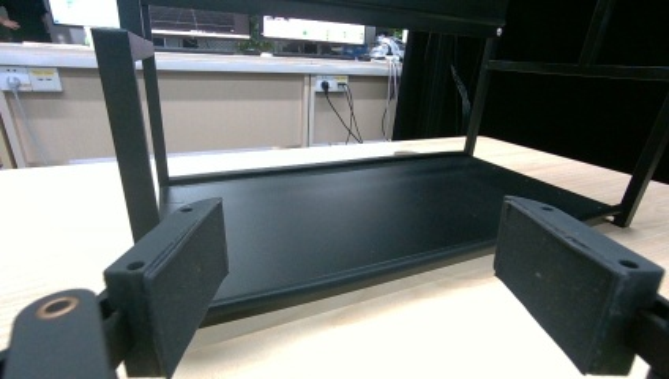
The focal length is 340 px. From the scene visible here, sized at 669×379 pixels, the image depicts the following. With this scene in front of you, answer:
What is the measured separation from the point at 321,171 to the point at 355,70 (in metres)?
1.370

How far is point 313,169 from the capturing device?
33.9 centimetres

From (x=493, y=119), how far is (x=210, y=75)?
1090 mm

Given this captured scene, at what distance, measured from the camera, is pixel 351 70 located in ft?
5.188

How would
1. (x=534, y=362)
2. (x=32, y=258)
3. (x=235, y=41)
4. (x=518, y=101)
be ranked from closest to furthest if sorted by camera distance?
(x=534, y=362) → (x=32, y=258) → (x=518, y=101) → (x=235, y=41)

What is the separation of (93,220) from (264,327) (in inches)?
7.34

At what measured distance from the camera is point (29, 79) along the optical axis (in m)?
1.131

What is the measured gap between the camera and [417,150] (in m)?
0.495

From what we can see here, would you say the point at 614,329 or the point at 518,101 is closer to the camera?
the point at 614,329

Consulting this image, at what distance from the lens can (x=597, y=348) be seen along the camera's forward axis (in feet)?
0.228

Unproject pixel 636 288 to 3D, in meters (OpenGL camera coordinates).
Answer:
(0.057, -0.018, -0.065)

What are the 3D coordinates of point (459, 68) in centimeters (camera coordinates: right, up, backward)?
(49.9, 48.3, -135.3)

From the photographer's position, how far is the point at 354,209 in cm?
26.3

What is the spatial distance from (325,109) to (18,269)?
149.3cm

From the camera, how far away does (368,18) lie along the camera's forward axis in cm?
29.4

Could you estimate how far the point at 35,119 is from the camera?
1182mm

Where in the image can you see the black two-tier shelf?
(355, 213)

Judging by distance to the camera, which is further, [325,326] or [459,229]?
[459,229]
